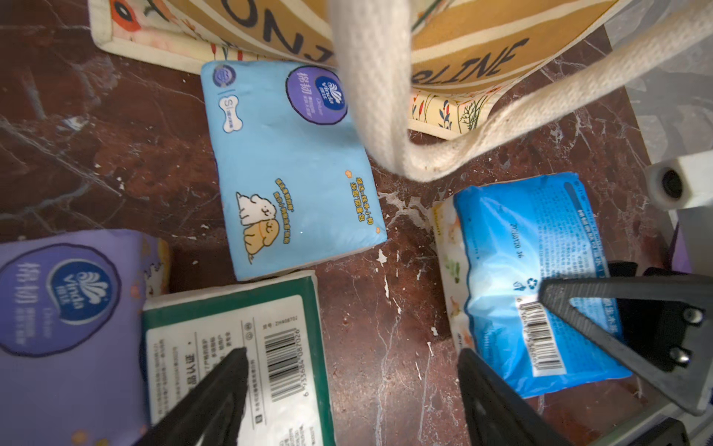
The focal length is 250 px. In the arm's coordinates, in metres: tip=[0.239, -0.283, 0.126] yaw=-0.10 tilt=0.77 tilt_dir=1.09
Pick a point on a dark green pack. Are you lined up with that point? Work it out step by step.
Dark green pack: pixel (279, 323)
Going straight down, the gripper lands at: (320, 335)
Error right in the picture ~ -0.025 m
Error up in the picture ~ 0.008 m
Picture right, in the arm's axes = (cos(yaw), sin(yaw)) = (cos(-0.10), sin(-0.10)) = (0.995, -0.100)
Picture up, in the arm's axes = (-sin(yaw), cos(yaw)) = (0.100, 0.995)
Move = error right * picture right + error up * picture up = -0.025 * (0.995, -0.100) + 0.008 * (0.100, 0.995) = (-0.024, 0.010) m
New position = tip + move = (0.239, -0.283) + (-0.024, 0.010) = (0.215, -0.273) m
Distance to move = sqrt((-0.024)**2 + 0.010**2) = 0.026 m
Lined up (within 0.02 m)? 0.026 >= 0.02, so no
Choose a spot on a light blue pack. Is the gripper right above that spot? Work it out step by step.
Light blue pack: pixel (293, 166)
Going straight down, the gripper lands at: (320, 335)
Error right in the picture ~ -0.022 m
Error up in the picture ~ 0.096 m
Picture right, in the arm's axes = (cos(yaw), sin(yaw)) = (cos(-0.10), sin(-0.10)) = (0.995, -0.100)
Picture up, in the arm's axes = (-sin(yaw), cos(yaw)) = (0.100, 0.995)
Move = error right * picture right + error up * picture up = -0.022 * (0.995, -0.100) + 0.096 * (0.100, 0.995) = (-0.012, 0.098) m
New position = tip + move = (0.239, -0.283) + (-0.012, 0.098) = (0.227, -0.185) m
Distance to move = sqrt((-0.012)**2 + 0.098**2) = 0.099 m
Lined up (within 0.02 m)? 0.099 >= 0.02, so no
